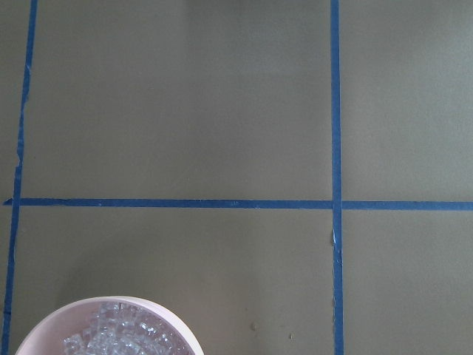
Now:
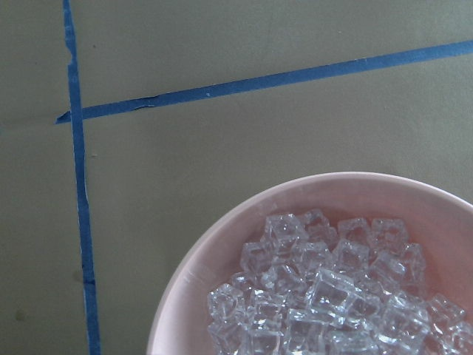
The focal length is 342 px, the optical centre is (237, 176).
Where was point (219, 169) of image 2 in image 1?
[98, 255]
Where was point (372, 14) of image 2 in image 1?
[211, 170]
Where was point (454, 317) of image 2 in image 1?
out of view
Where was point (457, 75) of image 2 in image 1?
[254, 221]
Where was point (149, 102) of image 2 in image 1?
[63, 202]
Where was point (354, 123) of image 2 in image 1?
[186, 240]
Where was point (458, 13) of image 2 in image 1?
[264, 180]
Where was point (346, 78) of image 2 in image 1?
[186, 210]
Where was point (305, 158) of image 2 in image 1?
[152, 258]
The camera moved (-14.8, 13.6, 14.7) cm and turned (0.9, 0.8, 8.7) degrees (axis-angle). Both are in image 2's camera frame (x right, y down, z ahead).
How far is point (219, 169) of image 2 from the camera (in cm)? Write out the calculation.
In image 1: (98, 255)
Lens distortion: small
Corrected for the turn = (98, 255) rotated by (-0.9, -0.8, -8.7) degrees = (106, 282)
Parallax in x = 106 - 219 = -113 px
Pixels from centre = 106 - 237 = -131 px
Depth = (focal length · move right - pixels from centre · move ahead) / parallax = (342 · (-14.8) - (-131) · 14.7) / (-113) = (-5061.6 - (-1925.7)) / (-113) = -3135.9 / (-113) = 27.8 cm
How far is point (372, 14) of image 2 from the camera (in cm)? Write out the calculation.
In image 1: (211, 170)
Lens distortion: small
Corrected for the turn = (211, 170) rotated by (-0.9, -0.8, -8.7) degrees = (206, 180)
Parallax in x = 206 - 372 = -166 px
Pixels from centre = 206 - 237 = -31 px
Depth = (focal length · move right - pixels from centre · move ahead) / parallax = (342 · (-14.8) - (-31) · 14.7) / (-166) = (-5061.6 - (-455.7)) / (-166) = -4605.9 / (-166) = 27.7 cm
